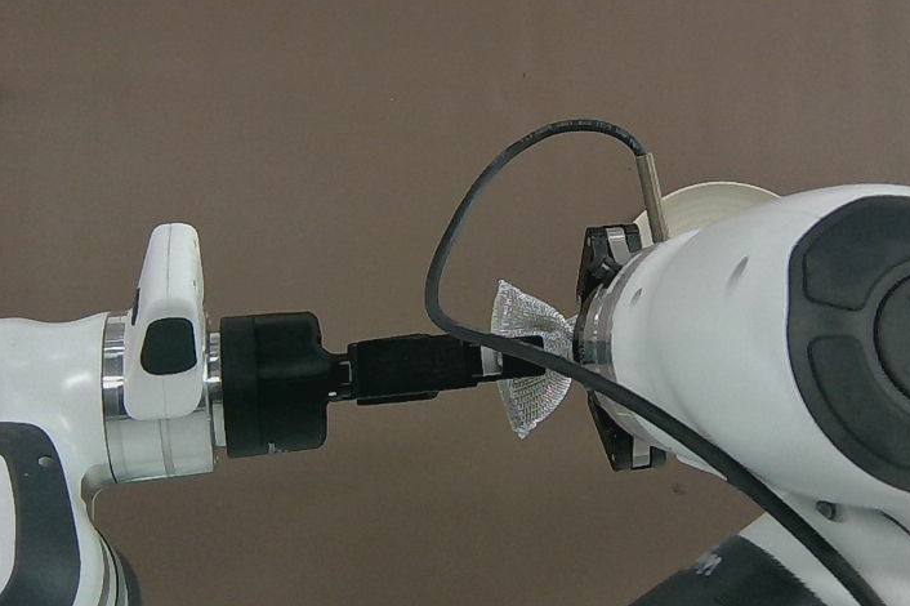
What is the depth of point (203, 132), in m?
0.877
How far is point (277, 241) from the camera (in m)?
0.861
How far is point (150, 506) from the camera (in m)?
0.830
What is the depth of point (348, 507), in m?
0.837
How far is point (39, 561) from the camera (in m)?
0.364
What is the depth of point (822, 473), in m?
0.207
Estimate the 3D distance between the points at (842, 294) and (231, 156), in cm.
77.1
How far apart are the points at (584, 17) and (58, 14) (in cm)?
52.6
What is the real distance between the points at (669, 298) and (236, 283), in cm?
67.0
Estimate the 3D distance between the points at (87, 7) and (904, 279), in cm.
89.5
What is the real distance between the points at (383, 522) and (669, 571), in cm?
27.2
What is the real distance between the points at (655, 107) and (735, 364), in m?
0.691
